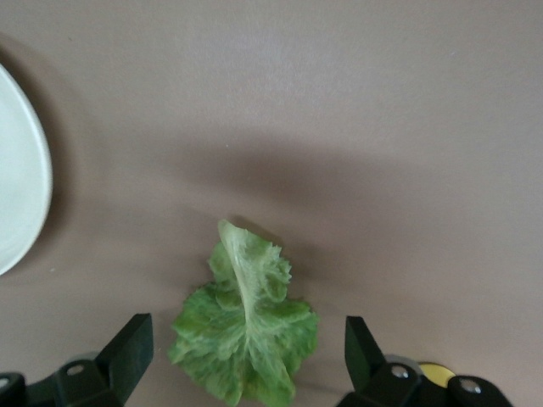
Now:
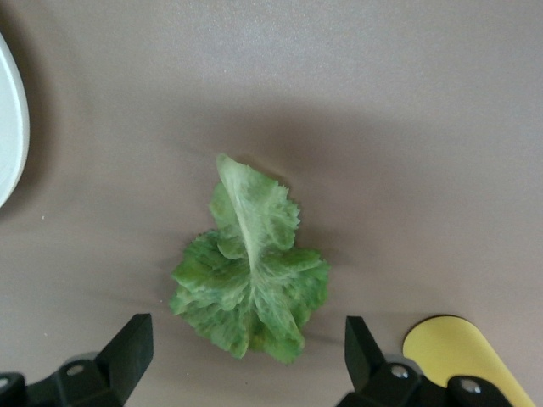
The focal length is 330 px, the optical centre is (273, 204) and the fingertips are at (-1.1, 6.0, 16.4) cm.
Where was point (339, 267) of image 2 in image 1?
[328, 318]
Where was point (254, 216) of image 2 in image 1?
[250, 273]
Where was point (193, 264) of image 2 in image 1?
[192, 315]
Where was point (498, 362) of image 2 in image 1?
out of view
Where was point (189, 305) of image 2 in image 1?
[187, 354]
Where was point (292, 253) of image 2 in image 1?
[284, 306]
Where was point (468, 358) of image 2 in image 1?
out of view
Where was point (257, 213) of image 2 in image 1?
[253, 270]
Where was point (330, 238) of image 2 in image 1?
[319, 291]
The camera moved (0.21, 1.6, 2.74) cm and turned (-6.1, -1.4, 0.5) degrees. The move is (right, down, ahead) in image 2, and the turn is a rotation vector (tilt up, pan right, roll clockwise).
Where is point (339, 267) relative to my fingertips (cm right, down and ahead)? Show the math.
Same point in image 1: (328, 318)
Lens distortion: small
Corrected for the turn = (328, 318) rotated by (6.1, 1.4, -0.5) degrees = (335, 280)
Parallax in y = 280 - 267 = 13 px
Pixels from centre = 280 - 204 = 76 px
Depth = (focal length × move down - pixels from centre × move ahead) / parallax = (330 × 1.6 - 76 × 2.74) / 13 = (528 - 208.24) / 13 = 319.76 / 13 = 24.6 cm
Right of the camera = (x - centre x) × depth / focal length = (339 - 273) × 24.6 / 330 = 4.9 cm
Down from the camera = (y - centre y) × depth / focal length = (267 - 204) × 24.6 / 330 = 4.7 cm
From the fingertips = (right, down, depth) - fingertips = (4.9, 4.7, 24.6) - (-1.1, 6.0, 16.4) = (6.0, -1.3, 8.2) cm
Between the fingers? no
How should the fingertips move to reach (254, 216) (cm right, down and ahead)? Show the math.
Same point in image 1: (250, 273)
Lens distortion: small
Corrected for the turn = (250, 273) rotated by (6.1, 1.4, -0.5) degrees = (259, 237)
Parallax in y = 237 - 216 = 21 px
Pixels from centre = 237 - 204 = 33 px
Depth = (focal length × move down - pixels from centre × move ahead) / parallax = (330 × 1.6 - 33 × 2.74) / 21 = (528 - 90.42) / 21 = 437.58 / 21 = 20.8 cm
Right of the camera = (x - centre x) × depth / focal length = (254 - 273) × 20.8 / 330 = -1.2 cm
Down from the camera = (y - centre y) × depth / focal length = (216 - 204) × 20.8 / 330 = 0.8 cm
From the fingertips = (right, down, depth) - fingertips = (-1.2, 0.8, 20.8) - (-1.1, 6.0, 16.4) = (-0.1, -5.2, 4.4) cm
Between the fingers? no
